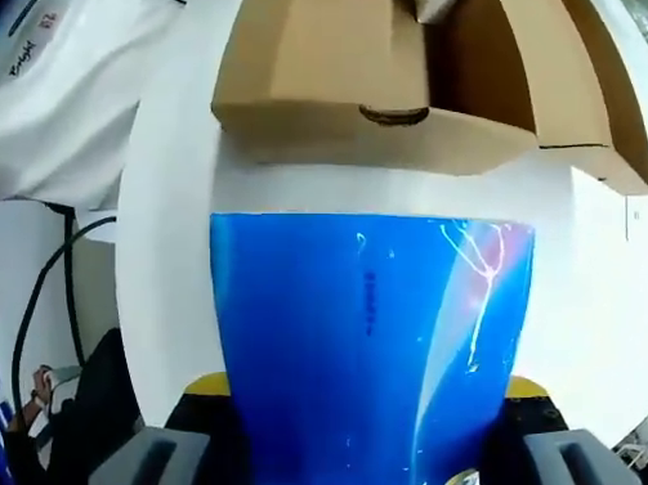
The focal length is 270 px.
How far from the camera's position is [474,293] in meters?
0.059

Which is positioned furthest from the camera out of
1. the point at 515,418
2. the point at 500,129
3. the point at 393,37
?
the point at 393,37

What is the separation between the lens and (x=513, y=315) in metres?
0.058

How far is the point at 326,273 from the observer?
6.4cm

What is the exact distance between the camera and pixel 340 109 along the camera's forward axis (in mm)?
100

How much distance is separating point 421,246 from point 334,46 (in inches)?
8.13

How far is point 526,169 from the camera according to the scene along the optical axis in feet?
0.613

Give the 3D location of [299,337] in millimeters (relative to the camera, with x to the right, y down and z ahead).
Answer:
(-6, 23, 64)

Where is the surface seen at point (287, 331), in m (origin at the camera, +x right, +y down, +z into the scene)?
(-0.009, 0.022, 0.064)

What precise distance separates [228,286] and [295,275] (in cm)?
1.8

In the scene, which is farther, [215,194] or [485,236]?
[215,194]

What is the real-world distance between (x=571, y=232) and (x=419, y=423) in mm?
261

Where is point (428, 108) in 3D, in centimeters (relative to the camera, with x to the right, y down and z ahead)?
(4.0, -5.5, 9.4)

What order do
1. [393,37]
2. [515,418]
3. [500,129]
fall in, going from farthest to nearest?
[393,37], [500,129], [515,418]

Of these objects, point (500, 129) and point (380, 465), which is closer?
point (380, 465)

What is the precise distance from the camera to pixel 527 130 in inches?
3.98

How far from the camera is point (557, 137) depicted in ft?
0.318

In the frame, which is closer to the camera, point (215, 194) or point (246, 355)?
point (246, 355)

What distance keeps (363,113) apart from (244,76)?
5.3cm

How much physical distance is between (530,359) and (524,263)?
22.0cm

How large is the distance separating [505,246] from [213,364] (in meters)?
0.216

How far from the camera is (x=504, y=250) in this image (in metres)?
0.059

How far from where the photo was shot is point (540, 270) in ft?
0.614
